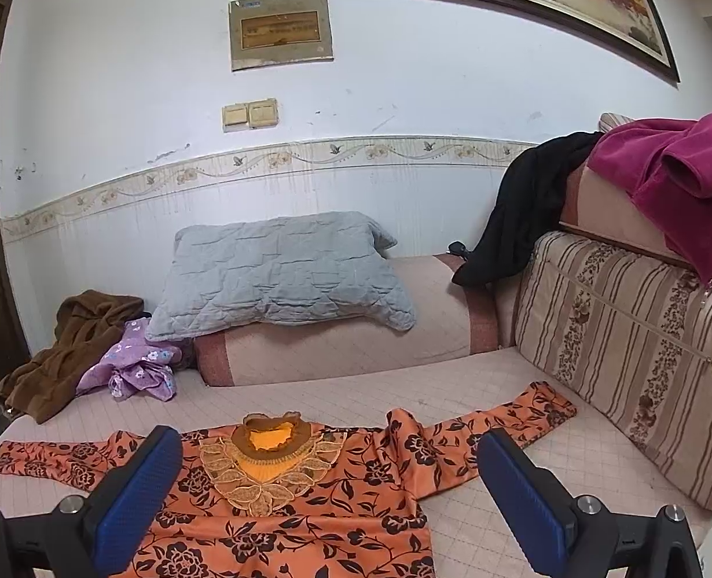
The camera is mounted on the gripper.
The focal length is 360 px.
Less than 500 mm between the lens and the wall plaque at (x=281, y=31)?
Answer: No
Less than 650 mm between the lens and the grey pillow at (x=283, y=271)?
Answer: No
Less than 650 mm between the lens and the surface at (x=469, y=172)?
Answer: No
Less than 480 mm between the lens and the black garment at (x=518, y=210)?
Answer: No
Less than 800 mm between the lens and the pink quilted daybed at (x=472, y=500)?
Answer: Yes
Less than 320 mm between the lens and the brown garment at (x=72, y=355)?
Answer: No
